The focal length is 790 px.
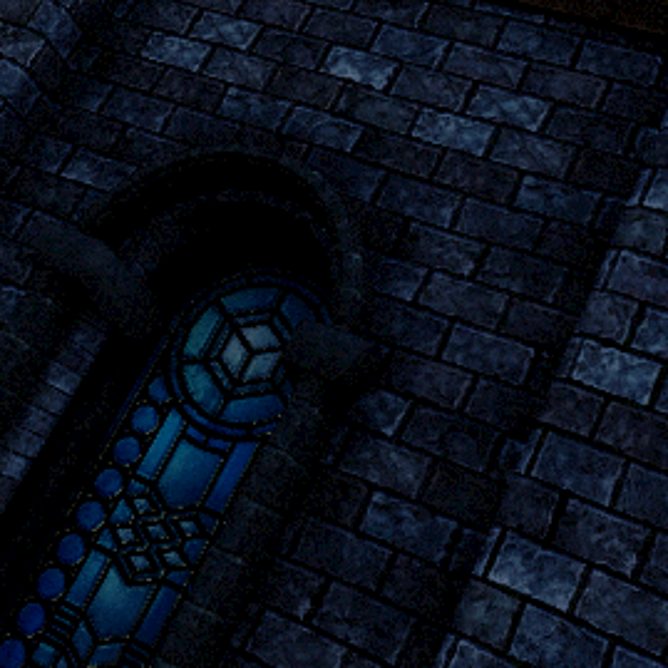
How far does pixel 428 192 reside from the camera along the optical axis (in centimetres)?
348

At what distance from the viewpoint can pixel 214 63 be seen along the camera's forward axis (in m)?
4.05

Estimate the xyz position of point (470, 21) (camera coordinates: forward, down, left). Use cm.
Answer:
(382, -147, -66)

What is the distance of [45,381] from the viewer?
3.45 metres

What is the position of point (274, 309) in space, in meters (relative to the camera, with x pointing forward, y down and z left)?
(3.93, -0.11, 0.28)

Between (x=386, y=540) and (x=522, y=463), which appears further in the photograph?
(x=386, y=540)

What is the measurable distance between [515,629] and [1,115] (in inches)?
128

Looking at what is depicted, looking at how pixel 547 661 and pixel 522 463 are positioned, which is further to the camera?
pixel 522 463

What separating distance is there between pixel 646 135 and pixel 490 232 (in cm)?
80

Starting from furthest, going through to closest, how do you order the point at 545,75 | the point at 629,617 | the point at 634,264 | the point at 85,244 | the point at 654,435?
the point at 545,75 > the point at 85,244 > the point at 634,264 > the point at 654,435 > the point at 629,617

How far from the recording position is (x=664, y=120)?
3.09 meters

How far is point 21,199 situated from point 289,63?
4.72 ft

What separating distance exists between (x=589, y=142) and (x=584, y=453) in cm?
149

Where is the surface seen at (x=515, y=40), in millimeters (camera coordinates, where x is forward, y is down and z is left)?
(3716, -1347, -850)

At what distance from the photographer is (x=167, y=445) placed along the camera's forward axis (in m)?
3.75

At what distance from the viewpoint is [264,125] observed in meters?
3.83

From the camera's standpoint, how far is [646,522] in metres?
2.46

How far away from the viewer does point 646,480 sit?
251 centimetres

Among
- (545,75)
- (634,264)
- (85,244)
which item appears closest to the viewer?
(634,264)

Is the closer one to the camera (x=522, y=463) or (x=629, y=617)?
(x=629, y=617)

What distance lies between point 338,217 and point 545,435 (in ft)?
3.94

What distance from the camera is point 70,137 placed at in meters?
4.05

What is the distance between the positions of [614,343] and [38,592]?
8.88ft
